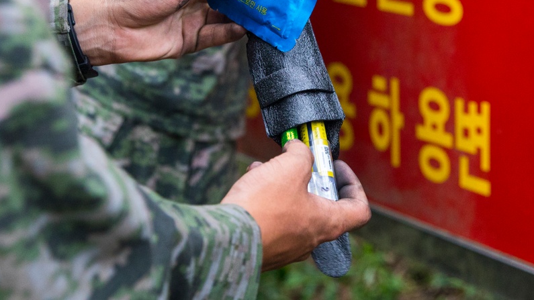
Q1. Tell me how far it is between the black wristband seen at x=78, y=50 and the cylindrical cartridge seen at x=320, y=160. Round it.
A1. approx. 10 in

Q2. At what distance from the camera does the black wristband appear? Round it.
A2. approx. 39 in

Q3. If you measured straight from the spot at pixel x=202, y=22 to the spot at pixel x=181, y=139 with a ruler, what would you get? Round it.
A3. approx. 11 in

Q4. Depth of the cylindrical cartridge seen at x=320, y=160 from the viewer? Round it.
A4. approx. 34 in

